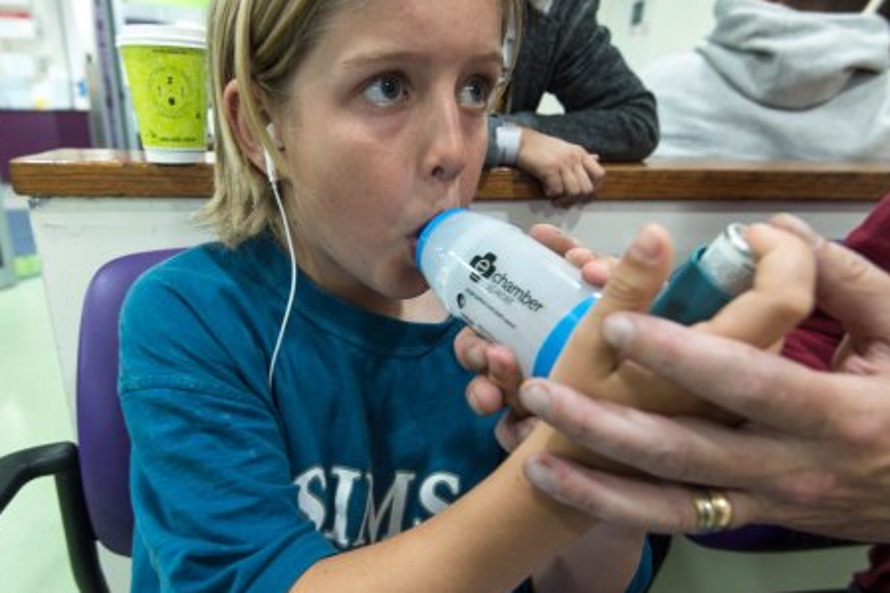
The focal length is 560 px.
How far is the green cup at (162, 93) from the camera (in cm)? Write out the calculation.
Endpoints: (160, 24), (166, 163)
Real size ~ 16.8 cm
Size in pixels = sqrt((166 - 160)**2 + (163 - 24)**2) = 139 px
Distance from the camera = focal length * real size / size in pixels = 560 * 16.8 / 139 = 67.7 cm
